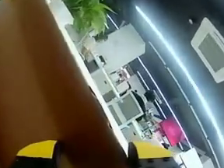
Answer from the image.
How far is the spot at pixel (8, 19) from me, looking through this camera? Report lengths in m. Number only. 0.17
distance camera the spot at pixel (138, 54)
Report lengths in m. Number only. 5.16
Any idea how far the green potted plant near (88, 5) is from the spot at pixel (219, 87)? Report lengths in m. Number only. 3.18
